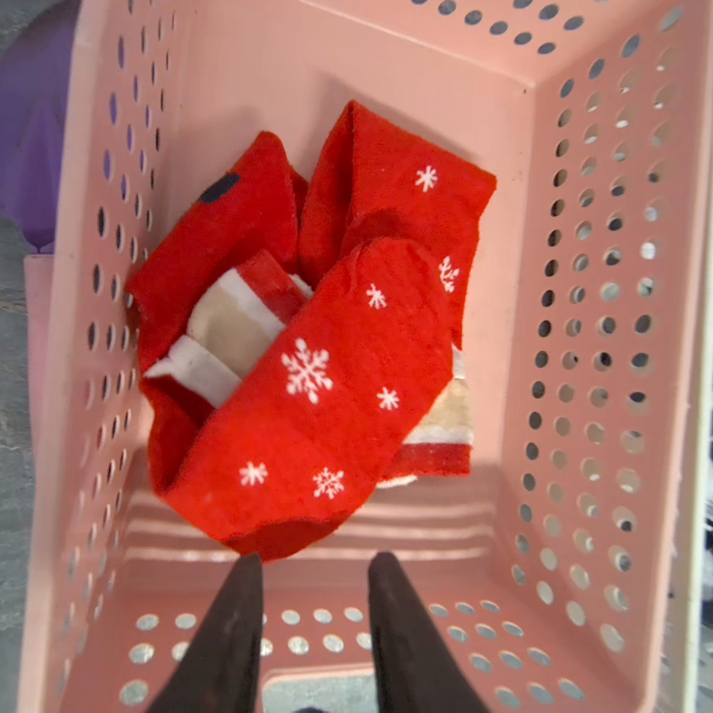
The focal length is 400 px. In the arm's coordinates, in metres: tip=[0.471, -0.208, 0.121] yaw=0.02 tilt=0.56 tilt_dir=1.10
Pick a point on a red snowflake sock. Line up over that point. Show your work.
Red snowflake sock: at (289, 456)
Where the gripper would land: (262, 495)
Error right in the picture ≈ 0.011 m
Error up in the picture ≈ 0.014 m
Picture right, in the arm's axes = (cos(yaw), sin(yaw)) = (cos(0.02), sin(0.02)) = (1.000, 0.020)
Picture up, in the arm's axes = (-sin(yaw), cos(yaw)) = (-0.020, 1.000)
Move = error right · picture right + error up · picture up = 0.011 · (1.000, 0.020) + 0.014 · (-0.020, 1.000) = (0.011, 0.014) m
New position = tip + move = (0.471, -0.208) + (0.011, 0.014) = (0.482, -0.194) m
Distance to move = √(0.011² + 0.014²) = 0.018 m
Already lined up (within 0.02 m)? 0.018 < 0.02, so yes
